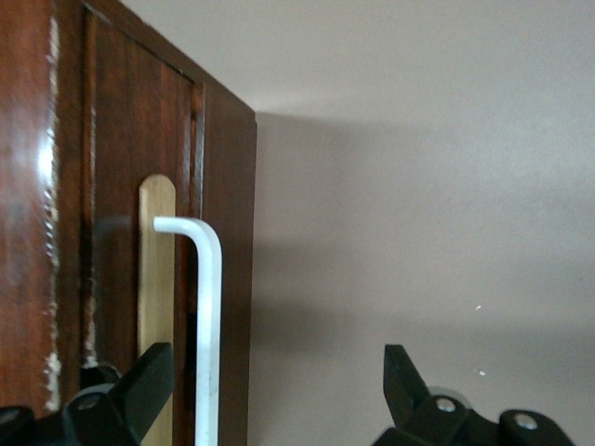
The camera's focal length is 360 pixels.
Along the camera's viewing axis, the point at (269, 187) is 33 cm out.
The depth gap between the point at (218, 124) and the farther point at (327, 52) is 7 cm.
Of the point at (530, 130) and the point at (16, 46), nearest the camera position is the point at (16, 46).
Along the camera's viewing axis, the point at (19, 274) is 13 cm out.
